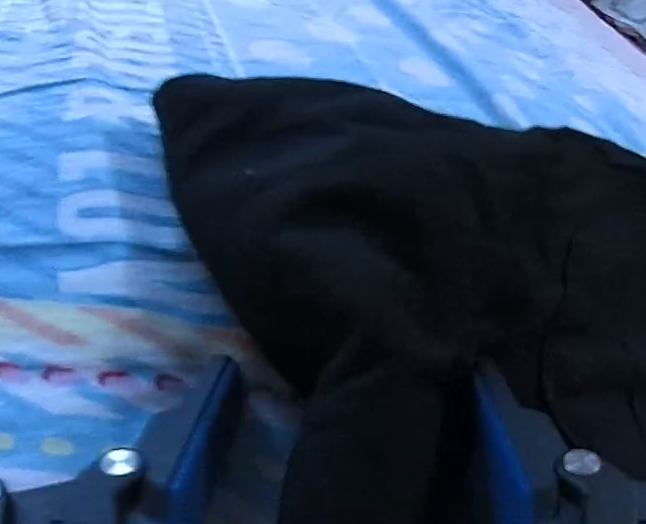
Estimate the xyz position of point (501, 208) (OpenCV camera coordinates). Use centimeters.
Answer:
(5.2, -1.6, 13.8)

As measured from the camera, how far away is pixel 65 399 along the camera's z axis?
0.323 feet

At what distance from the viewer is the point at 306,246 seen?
0.112 meters

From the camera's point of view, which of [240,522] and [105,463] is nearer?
[105,463]

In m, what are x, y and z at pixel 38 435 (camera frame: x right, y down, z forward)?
(-0.063, 0.038, 0.091)

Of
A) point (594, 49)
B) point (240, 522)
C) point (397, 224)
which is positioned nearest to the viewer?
point (240, 522)

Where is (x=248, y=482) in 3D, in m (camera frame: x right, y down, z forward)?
(-0.017, 0.050, 0.103)

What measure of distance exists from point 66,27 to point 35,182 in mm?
106

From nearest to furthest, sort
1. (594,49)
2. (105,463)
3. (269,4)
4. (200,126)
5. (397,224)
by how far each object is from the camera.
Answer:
1. (105,463)
2. (397,224)
3. (200,126)
4. (269,4)
5. (594,49)

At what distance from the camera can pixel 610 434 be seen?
0.406 ft

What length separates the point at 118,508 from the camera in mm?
65

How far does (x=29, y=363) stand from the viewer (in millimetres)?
100

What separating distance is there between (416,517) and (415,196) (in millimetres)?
74

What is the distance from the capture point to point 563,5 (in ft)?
2.248

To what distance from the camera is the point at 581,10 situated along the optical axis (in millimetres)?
727

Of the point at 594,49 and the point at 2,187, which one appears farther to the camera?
the point at 594,49

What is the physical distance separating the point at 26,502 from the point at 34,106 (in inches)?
5.44

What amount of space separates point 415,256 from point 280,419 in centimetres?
5.1

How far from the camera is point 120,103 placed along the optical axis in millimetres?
165

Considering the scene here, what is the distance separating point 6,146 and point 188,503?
0.128 metres

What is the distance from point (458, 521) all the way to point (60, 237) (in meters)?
0.124

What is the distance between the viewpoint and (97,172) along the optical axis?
141mm
